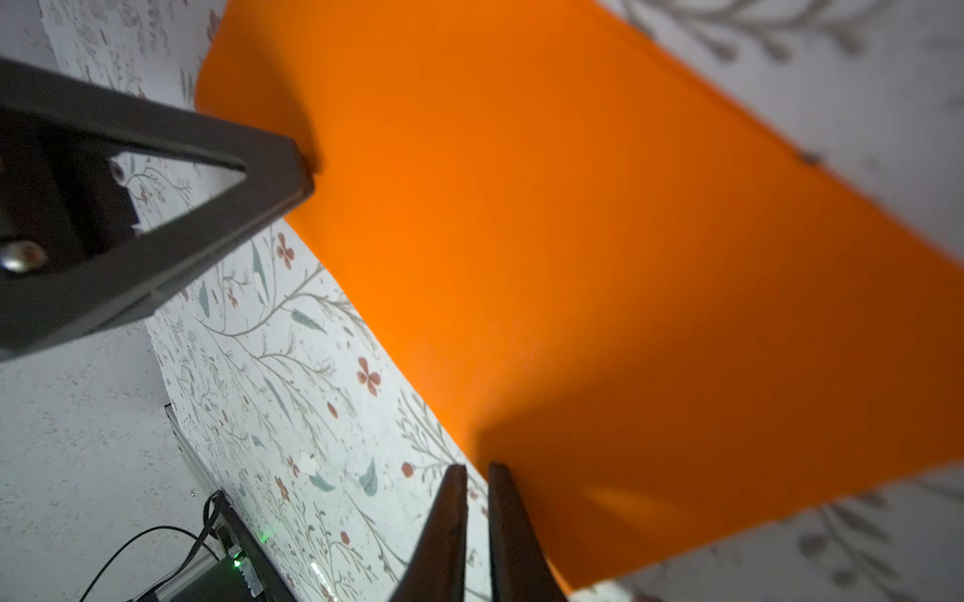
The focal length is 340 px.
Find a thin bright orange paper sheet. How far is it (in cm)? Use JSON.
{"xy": [664, 324], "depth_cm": 6.2}
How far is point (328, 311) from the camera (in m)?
0.132
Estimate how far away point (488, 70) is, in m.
0.066
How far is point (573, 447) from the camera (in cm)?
7.9
